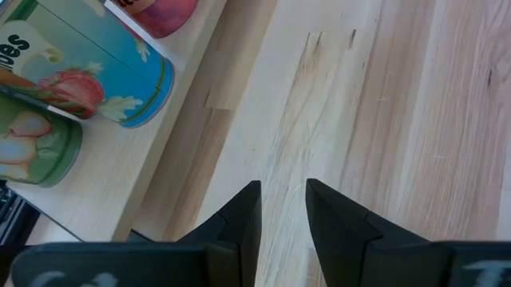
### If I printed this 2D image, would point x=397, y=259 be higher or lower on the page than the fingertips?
lower

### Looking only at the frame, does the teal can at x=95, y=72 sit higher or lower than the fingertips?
higher

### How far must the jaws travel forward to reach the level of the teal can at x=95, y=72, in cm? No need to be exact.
6 cm

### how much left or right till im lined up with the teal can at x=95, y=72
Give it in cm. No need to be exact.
11 cm left

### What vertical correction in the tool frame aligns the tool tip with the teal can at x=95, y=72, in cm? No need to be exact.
4 cm up

